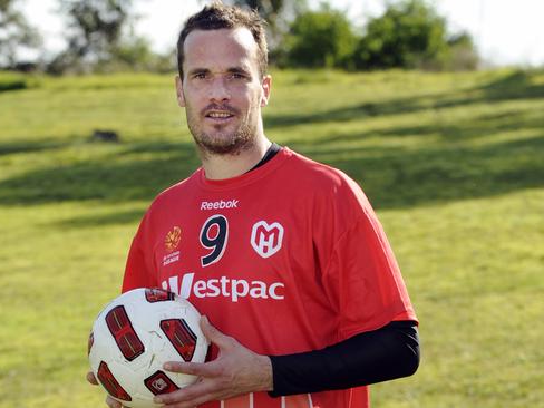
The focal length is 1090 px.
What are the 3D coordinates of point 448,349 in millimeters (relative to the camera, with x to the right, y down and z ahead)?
(2002, 1649, 12358)

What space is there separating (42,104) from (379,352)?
41.8 metres

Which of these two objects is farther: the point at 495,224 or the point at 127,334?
the point at 495,224

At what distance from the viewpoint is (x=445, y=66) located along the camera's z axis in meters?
65.6

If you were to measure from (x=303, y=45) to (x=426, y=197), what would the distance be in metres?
44.2

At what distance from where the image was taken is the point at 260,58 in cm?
413

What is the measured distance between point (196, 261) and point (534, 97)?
37096 mm

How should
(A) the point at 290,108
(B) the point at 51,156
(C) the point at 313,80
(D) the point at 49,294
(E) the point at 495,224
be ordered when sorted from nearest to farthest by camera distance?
(D) the point at 49,294 < (E) the point at 495,224 < (B) the point at 51,156 < (A) the point at 290,108 < (C) the point at 313,80

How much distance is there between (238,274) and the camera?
3.98m

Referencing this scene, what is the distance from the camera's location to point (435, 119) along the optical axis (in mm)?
35633

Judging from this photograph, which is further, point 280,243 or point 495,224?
point 495,224

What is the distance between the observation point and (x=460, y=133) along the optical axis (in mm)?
32760

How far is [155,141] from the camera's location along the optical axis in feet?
112

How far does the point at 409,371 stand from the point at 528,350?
28.9 ft

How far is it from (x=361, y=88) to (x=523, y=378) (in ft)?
111

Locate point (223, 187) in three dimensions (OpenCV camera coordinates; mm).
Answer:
(-186, -62, 4171)

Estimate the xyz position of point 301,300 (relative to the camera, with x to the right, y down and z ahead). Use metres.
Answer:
(0.11, 0.35, 3.93)

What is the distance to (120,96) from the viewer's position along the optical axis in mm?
45019

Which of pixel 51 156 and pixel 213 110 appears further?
pixel 51 156

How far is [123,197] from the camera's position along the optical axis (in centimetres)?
2551

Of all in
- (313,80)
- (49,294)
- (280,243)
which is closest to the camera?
(280,243)

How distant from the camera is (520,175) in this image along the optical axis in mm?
25621

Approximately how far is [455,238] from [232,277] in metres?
15.8
